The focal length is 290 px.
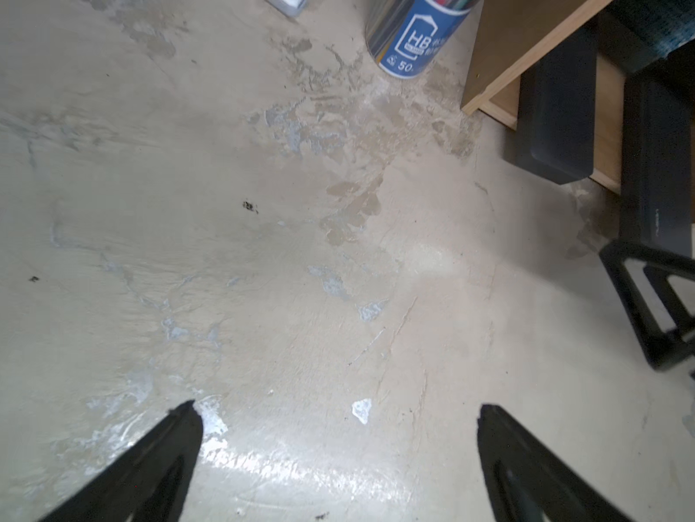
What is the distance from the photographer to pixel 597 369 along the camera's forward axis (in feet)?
1.021

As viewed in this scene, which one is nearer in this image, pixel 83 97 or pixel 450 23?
pixel 83 97

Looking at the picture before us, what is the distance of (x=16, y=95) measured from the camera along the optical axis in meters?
0.175

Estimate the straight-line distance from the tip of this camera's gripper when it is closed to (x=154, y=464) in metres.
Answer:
0.052

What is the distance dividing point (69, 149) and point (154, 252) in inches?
3.15

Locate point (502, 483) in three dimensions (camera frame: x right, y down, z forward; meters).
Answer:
(0.045, 0.060, 0.087)

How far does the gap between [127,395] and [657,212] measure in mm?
480

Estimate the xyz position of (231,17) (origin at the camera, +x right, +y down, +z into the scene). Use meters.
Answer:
(-0.092, -0.180, 0.224)

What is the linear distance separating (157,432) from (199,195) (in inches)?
6.41

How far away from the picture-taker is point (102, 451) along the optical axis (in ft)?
0.570

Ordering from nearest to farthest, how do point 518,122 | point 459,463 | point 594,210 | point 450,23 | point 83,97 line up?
point 83,97 < point 450,23 < point 459,463 < point 518,122 < point 594,210

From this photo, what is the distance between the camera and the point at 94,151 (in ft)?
0.611

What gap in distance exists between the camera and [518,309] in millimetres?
286

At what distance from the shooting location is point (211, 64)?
215 mm

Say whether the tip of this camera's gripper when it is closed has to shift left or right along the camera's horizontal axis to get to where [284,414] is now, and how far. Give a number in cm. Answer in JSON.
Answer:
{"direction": "left", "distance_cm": 4.3}

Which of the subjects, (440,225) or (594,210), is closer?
(440,225)

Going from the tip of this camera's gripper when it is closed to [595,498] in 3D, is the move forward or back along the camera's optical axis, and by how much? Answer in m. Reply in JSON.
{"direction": "back", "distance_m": 0.034}

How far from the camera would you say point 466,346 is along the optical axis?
10.33 inches

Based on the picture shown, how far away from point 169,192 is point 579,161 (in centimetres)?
34.5

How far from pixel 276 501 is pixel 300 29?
339 mm

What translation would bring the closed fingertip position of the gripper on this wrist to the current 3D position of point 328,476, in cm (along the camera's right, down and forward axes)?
(-1.2, 9.7, 11.7)

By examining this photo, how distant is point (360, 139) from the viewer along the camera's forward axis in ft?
0.816

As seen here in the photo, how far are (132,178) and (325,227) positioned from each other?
0.136 meters

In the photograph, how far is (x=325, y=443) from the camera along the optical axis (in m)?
0.215

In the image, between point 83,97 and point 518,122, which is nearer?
point 83,97

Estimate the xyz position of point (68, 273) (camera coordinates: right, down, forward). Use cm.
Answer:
(-17.1, 0.7, 17.6)

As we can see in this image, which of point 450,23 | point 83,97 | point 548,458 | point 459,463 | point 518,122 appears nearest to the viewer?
point 548,458
